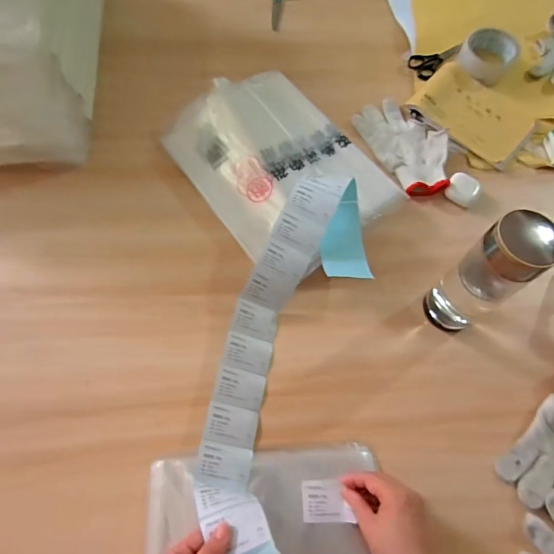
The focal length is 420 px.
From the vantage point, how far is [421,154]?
65.3 cm

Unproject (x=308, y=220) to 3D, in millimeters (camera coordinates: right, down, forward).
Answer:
(39, -71, 525)

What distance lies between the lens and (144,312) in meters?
0.559

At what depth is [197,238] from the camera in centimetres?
58.6

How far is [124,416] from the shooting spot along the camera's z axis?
0.502 metres

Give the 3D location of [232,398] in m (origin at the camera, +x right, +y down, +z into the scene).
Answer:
(-0.051, 0.140, 0.485)

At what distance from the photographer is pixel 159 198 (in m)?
0.612

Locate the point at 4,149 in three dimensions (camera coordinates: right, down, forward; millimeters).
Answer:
(-371, -173, 576)

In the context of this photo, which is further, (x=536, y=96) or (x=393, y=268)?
(x=536, y=96)

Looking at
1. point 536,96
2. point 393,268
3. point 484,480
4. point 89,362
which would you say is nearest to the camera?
point 484,480

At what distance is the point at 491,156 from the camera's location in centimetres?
66.3

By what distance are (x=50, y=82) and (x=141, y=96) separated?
6.58 inches

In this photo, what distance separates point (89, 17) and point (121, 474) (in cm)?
70.6

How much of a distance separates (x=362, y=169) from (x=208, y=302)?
0.954 feet

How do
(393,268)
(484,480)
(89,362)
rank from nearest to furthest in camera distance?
(484,480) < (89,362) < (393,268)

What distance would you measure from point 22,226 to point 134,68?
30.6 cm

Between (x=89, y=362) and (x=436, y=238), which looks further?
(x=436, y=238)

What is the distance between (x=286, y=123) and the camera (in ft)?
2.060

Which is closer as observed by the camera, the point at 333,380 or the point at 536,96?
the point at 333,380

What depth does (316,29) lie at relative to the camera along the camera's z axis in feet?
2.562

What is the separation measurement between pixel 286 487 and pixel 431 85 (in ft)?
2.181

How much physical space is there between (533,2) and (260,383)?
0.867 meters

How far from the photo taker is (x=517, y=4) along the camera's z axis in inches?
31.60
